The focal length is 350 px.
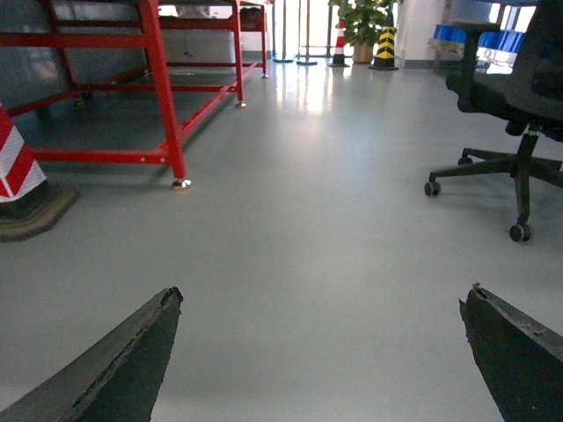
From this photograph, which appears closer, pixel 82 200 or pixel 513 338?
pixel 513 338

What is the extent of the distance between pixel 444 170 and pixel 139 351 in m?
1.504

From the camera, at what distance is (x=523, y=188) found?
1220 millimetres

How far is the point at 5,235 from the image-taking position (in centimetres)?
112.4

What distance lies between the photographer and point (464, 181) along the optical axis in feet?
5.089

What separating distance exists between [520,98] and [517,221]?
1.286 ft

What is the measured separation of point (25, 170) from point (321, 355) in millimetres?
1167

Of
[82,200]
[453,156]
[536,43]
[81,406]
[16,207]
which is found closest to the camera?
[81,406]

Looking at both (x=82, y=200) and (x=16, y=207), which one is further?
(x=82, y=200)

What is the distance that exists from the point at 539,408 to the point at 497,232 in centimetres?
130.2

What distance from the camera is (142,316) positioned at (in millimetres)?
86

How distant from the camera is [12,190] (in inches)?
45.00

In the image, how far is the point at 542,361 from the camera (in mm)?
71

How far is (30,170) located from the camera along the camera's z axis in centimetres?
122.9

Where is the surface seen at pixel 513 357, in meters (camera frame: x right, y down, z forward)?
(0.051, 0.032, 0.080)

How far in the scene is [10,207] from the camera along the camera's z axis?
1.159 metres

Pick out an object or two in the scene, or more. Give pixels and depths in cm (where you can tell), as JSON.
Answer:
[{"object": "potted plant", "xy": [361, 22]}, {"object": "black office chair", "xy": [519, 97], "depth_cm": 104.6}, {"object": "yellow-black cone", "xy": [385, 44]}]

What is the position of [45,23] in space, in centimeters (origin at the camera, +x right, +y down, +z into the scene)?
(-167.7, -135.0, 242.9)
